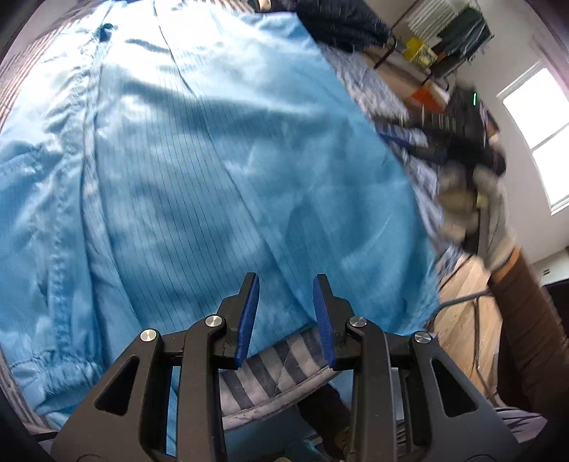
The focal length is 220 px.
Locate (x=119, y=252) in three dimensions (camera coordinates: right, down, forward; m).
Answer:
(-0.107, 0.017, 0.112)

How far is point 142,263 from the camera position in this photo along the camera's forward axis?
118mm

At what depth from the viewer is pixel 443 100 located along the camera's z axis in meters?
1.112

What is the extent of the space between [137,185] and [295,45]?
1.201 ft

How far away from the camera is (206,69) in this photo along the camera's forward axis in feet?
0.620

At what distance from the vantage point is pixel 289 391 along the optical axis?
126 mm

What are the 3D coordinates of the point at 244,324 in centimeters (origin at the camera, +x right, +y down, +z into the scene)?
(-1.6, 3.9, 8.0)

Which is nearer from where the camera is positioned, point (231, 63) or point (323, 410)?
point (231, 63)

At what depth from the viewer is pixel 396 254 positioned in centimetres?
20.3

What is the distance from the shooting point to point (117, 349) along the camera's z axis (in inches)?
3.54

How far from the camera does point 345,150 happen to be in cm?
22.6

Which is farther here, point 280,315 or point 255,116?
point 255,116

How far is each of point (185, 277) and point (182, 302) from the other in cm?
1.6

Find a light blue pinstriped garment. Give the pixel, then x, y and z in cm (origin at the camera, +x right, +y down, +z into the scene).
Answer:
(213, 171), at (-5.5, -4.2, 15.9)

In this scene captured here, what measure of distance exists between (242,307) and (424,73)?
9.845 ft

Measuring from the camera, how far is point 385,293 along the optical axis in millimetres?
184

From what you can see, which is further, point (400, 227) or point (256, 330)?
point (400, 227)

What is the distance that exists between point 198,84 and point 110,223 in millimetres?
155
